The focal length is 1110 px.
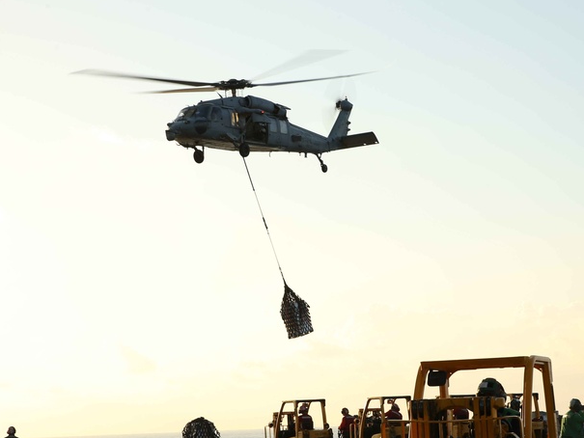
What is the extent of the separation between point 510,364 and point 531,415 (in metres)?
0.62

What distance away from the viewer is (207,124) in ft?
107

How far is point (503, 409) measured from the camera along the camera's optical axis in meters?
10.9

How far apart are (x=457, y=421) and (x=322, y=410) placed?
79.6 ft

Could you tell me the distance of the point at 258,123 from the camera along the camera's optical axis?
34.2 m

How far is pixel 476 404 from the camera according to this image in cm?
1064

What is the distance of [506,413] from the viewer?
1086cm

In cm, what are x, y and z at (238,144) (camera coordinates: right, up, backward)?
(-161, 227, -3386)

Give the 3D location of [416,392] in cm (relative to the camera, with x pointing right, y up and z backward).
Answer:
(127, -176, -1116)

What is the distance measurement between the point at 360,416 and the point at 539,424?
6.35 feet

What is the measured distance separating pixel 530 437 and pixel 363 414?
221 centimetres

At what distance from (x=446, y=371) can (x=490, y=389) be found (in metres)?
0.56

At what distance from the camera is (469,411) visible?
438 inches

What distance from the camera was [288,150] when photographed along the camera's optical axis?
36247 mm

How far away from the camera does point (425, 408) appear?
10820mm

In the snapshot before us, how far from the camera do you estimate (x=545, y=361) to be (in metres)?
11.1

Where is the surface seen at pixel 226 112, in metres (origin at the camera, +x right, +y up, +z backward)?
(-1.95, 3.18, -33.28)
